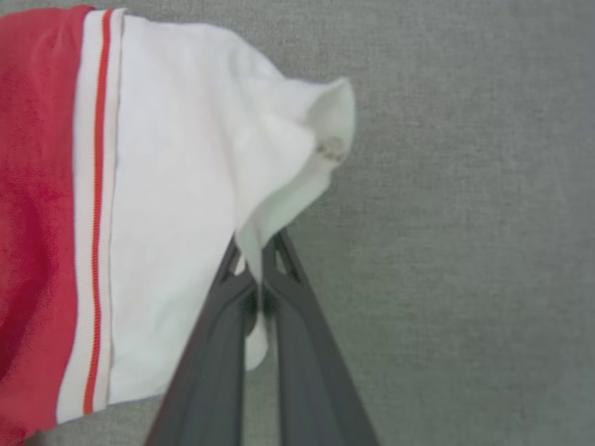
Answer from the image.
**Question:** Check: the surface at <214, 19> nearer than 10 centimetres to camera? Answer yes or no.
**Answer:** no

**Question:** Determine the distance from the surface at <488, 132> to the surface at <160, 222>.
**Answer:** 14.7 centimetres

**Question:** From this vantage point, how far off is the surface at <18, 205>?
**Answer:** 14.0 centimetres

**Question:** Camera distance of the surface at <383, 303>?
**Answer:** 15.0 centimetres

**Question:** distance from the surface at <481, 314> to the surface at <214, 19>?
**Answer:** 17.3 centimetres

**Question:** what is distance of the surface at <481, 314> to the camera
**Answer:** 15.5 centimetres

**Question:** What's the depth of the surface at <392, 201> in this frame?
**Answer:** 15.4 centimetres

